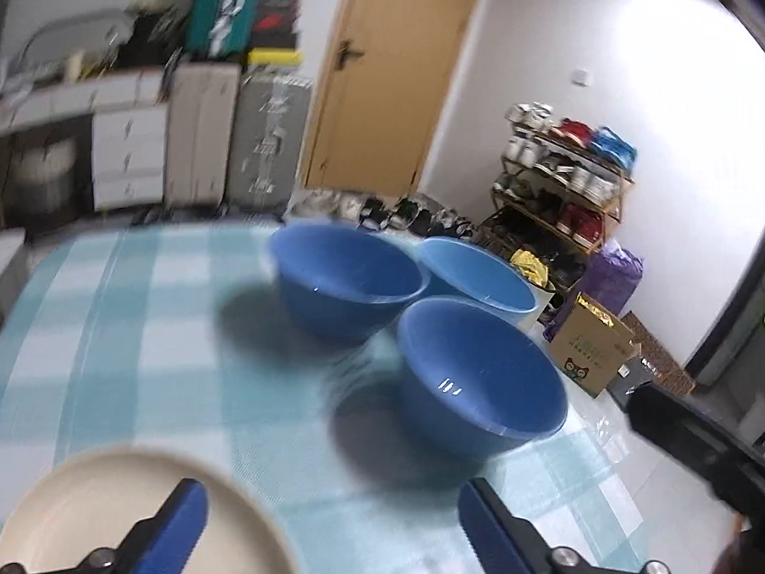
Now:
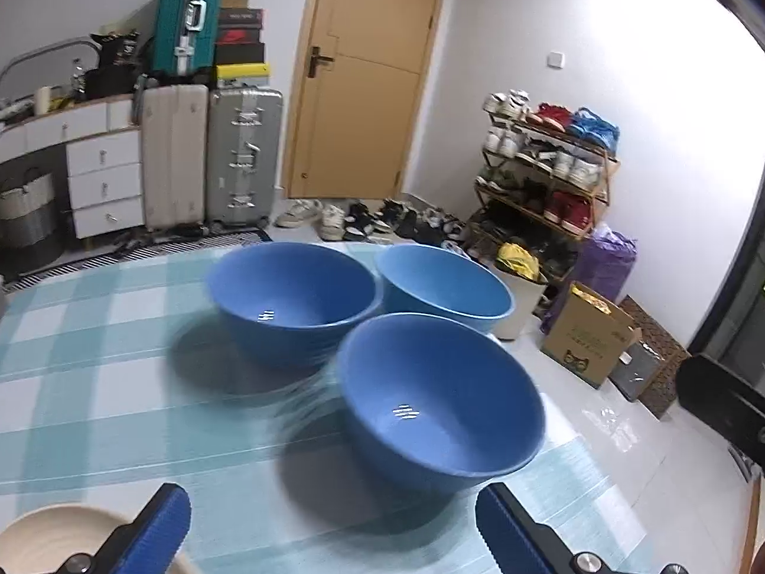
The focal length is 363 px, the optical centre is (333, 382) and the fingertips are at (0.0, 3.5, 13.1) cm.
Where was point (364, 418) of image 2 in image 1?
[428, 383]
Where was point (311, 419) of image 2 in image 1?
[356, 387]
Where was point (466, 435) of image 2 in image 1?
[499, 413]
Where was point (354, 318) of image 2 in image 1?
[407, 298]
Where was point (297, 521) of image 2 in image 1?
[349, 476]
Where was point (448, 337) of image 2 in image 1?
[489, 323]
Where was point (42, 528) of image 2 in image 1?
[81, 478]
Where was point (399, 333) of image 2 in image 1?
[450, 314]
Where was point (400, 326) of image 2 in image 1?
[451, 308]
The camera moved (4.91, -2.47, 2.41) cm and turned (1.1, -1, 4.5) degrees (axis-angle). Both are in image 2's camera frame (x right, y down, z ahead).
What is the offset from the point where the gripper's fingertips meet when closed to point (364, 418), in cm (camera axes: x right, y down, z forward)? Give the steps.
Match in image 1: (428, 383)
Lens distortion: small
Corrected for the turn = (428, 383) rotated by (-1.1, 1, -4.5) degrees = (435, 382)
Disparity in x = 435 - 364 = 71 px
Pixels from centre = 435 - 333 = 102 px
Depth = (focal length * move right - pixels from centre * move ahead) / disparity = (363 * 4.91 - 102 * 2.41) / 71 = (1782.33 - 245.82) / 71 = 1536.51 / 71 = 21.6 cm
Right of the camera = (x - centre x) * depth / focal length = (364 - 333) * 21.6 / 363 = 1.8 cm
Down from the camera = (y - centre y) * depth / focal length = (418 - 382) * 21.6 / 363 = 2.1 cm
From the fingertips = (right, down, depth) - fingertips = (1.8, 2.1, 21.6) - (0.0, 3.5, 13.1) = (1.8, -1.4, 8.5) cm
Between the fingers? no
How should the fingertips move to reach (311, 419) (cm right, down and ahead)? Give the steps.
Match in image 1: (356, 387)
Lens distortion: small
Corrected for the turn = (356, 387) rotated by (-1.1, 1, -4.5) degrees = (363, 392)
Disparity in x = 363 - 311 = 52 px
Pixels from centre = 363 - 333 = 30 px
Depth = (focal length * move right - pixels from centre * move ahead) / disparity = (363 * 4.91 - 30 * 2.41) / 52 = (1782.33 - 72.3) / 52 = 1710.03 / 52 = 32.9 cm
Right of the camera = (x - centre x) * depth / focal length = (311 - 333) * 32.9 / 363 = -2.0 cm
Down from the camera = (y - centre y) * depth / focal length = (419 - 382) * 32.9 / 363 = 3.4 cm
From the fingertips = (right, down, depth) - fingertips = (-2.0, 3.4, 32.9) - (0.0, 3.5, 13.1) = (-2.0, -0.1, 19.8) cm
Between the fingers? no
